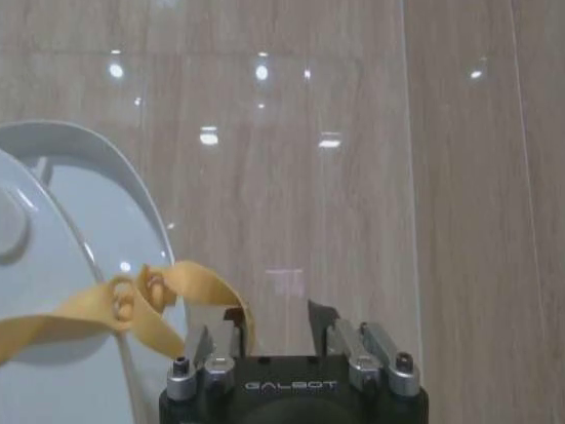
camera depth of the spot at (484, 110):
0.41 meters
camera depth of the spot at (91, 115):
0.57 meters
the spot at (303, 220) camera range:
0.53 meters
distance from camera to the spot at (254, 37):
0.60 meters
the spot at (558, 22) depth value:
0.31 meters
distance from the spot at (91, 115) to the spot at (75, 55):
0.10 meters
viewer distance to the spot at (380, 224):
0.53 meters
